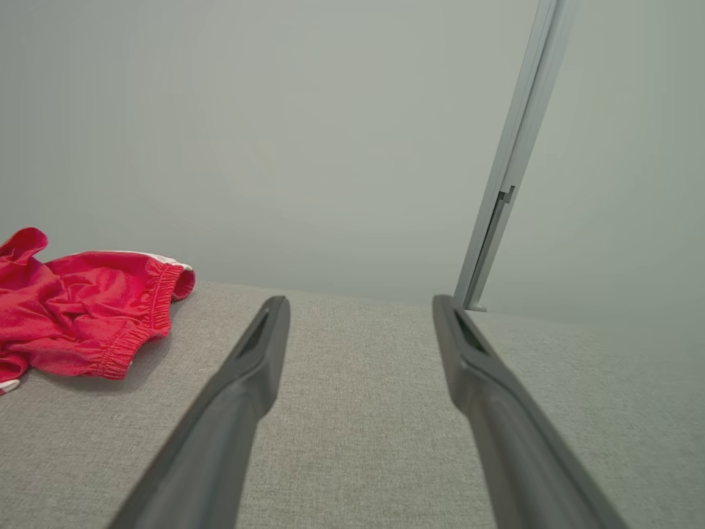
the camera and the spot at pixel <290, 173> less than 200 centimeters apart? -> Yes.
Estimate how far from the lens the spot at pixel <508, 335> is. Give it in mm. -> 410 millimeters.
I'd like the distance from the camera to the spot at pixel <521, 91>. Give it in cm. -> 62.1 centimeters.
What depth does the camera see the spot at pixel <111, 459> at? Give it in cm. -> 20.9 centimeters.
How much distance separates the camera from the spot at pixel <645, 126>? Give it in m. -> 0.642 meters.
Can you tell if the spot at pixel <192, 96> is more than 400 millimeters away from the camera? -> Yes.
